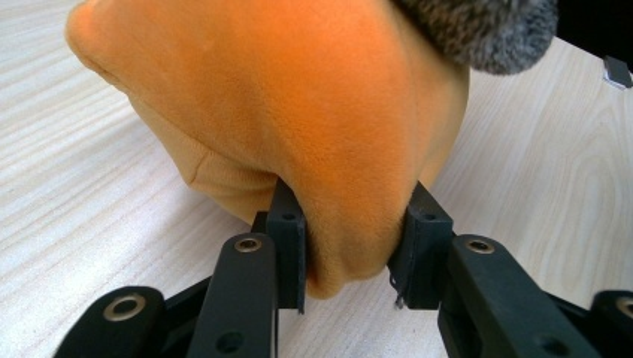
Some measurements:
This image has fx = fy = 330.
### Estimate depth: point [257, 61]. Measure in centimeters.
7.0 centimeters

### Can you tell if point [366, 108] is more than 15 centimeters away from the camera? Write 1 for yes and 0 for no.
0

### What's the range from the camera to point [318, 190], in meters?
0.076 meters

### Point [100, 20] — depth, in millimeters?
77 millimeters

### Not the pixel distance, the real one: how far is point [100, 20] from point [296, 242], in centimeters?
7.1 centimeters

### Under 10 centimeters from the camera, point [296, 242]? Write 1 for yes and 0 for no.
1

